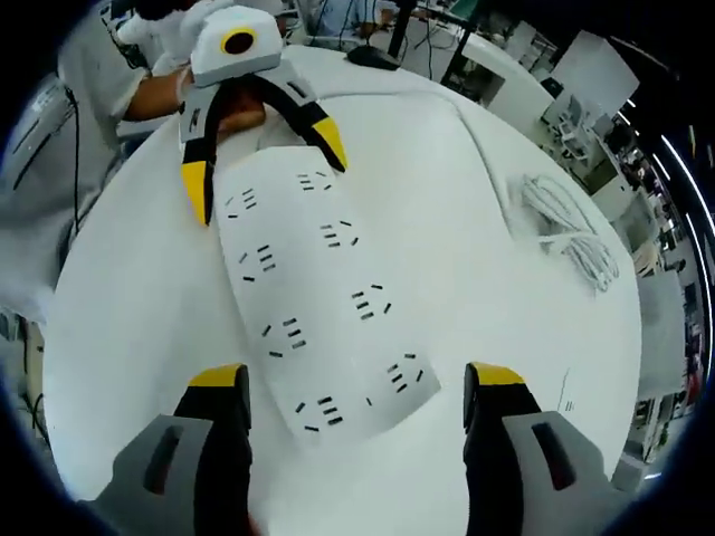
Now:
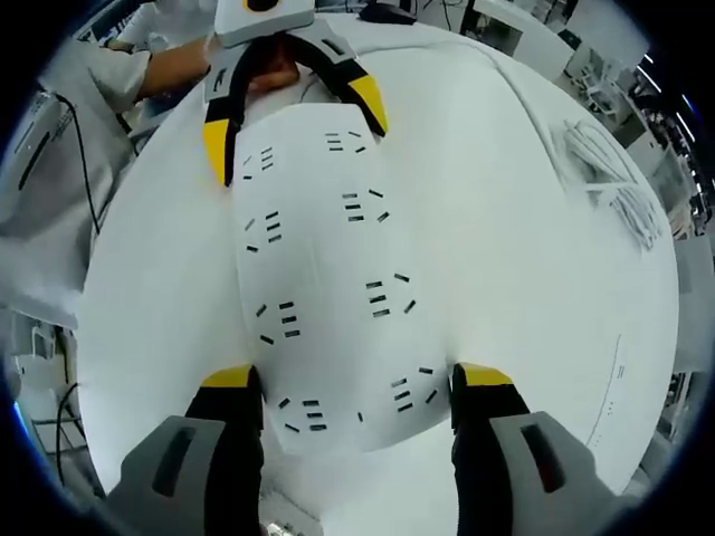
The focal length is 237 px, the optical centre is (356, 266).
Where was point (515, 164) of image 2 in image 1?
[462, 216]
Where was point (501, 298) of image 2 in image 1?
[433, 342]
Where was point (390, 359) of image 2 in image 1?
[320, 392]
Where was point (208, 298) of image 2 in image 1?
[170, 324]
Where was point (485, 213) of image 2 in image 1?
[423, 265]
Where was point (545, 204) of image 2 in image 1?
[488, 254]
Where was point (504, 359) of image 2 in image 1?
[436, 396]
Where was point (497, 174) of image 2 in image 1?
[441, 227]
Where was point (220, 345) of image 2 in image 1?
[179, 367]
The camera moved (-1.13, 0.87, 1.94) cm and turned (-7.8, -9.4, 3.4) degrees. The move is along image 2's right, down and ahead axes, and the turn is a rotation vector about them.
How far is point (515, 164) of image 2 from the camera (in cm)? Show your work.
Match in image 1: (462, 216)
Lens distortion: too large to triangulate
Depth ~ 16.0 cm
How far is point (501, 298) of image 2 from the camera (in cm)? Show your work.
Match in image 1: (433, 342)
Lens distortion: too large to triangulate
Depth ~ 13.4 cm
